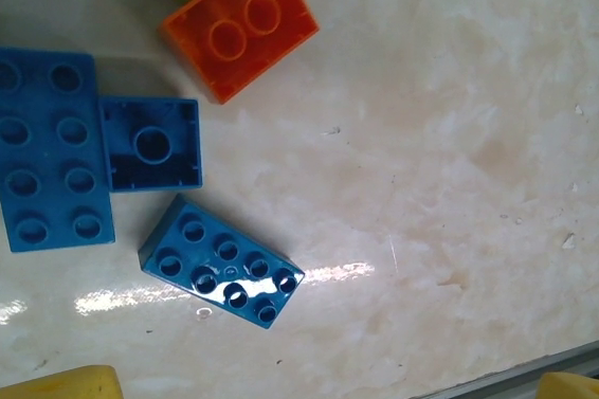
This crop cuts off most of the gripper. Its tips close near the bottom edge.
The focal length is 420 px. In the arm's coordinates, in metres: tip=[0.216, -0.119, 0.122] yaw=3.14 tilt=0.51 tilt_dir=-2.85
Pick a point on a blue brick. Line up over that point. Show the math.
Blue brick: pixel (49, 160)
Where the gripper would land: (222, 261)
Offset right in the image ~ -0.054 m
Offset up in the image ~ 0.044 m
Image right, in the arm's axes = (cos(yaw), sin(yaw)) = (cos(3.14), sin(3.14)) = (-1.000, 0.002)
Image up, in the arm's axes = (-sin(yaw), cos(yaw)) = (-0.002, -1.000)
Move = offset right * image right + offset up * image up = -0.054 * (-1.000, 0.002) + 0.044 * (-0.002, -1.000) = (0.054, -0.044) m
New position = tip + move = (0.216, -0.119) + (0.054, -0.044) = (0.270, -0.163) m
Length of the move = sqrt(0.054**2 + (-0.044)**2) = 0.070 m
Lined up to begin with (within 0.02 m)? 0.070 >= 0.02, so no
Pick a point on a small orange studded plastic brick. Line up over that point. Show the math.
Small orange studded plastic brick: pixel (237, 29)
Where the gripper would land: (222, 261)
Offset right in the image ~ 0.010 m
Offset up in the image ~ 0.086 m
Image right, in the arm's axes = (cos(yaw), sin(yaw)) = (cos(3.14), sin(3.14)) = (-1.000, 0.002)
Image up, in the arm's axes = (-sin(yaw), cos(yaw)) = (-0.002, -1.000)
Move = offset right * image right + offset up * image up = 0.010 * (-1.000, 0.002) + 0.086 * (-0.002, -1.000) = (-0.010, -0.086) m
New position = tip + move = (0.216, -0.119) + (-0.010, -0.086) = (0.206, -0.205) m
Length of the move = sqrt((-0.010)**2 + (-0.086)**2) = 0.087 m
Lined up to begin with (within 0.02 m)? 0.087 >= 0.02, so no
